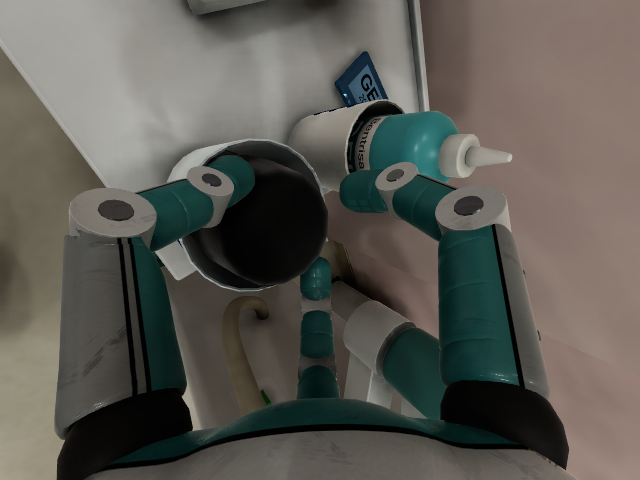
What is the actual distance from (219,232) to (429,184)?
0.293 ft

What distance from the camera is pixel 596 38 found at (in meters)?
0.28

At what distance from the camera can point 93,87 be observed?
0.17 metres

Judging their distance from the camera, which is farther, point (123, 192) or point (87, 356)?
point (123, 192)

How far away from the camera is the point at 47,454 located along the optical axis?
3.289 ft

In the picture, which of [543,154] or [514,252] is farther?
[543,154]

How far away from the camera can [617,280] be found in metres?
0.37

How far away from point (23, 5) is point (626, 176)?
0.54m

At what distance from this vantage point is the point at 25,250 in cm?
82.3

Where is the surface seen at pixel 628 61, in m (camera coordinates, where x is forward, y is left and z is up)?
(0.268, -0.301, 0.174)

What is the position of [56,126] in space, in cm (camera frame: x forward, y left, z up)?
(79.0, 75.8, 32.7)

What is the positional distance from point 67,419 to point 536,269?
1.874ft

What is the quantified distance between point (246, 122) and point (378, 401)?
343mm

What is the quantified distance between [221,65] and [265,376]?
45.2cm

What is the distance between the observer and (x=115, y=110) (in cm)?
18.1

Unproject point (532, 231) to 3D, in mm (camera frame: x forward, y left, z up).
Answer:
(426, -330, 13)

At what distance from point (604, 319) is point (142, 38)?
640mm

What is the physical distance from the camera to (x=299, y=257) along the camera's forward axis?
5.73 inches

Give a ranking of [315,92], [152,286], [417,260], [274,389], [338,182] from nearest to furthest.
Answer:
[152,286], [338,182], [315,92], [274,389], [417,260]

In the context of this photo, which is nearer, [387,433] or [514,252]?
[387,433]

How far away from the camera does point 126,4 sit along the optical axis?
17.0 centimetres

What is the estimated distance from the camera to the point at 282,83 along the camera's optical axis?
0.780 ft

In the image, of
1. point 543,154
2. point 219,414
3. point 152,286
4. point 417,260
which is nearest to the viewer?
point 152,286
